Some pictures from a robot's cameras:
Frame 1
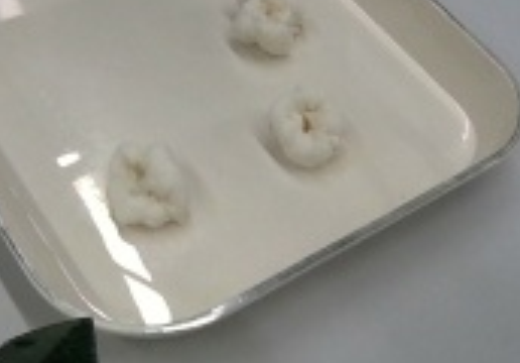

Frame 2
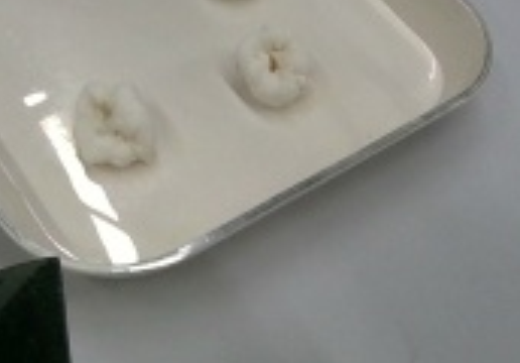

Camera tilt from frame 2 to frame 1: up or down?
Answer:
up
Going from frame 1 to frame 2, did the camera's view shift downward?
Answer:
yes
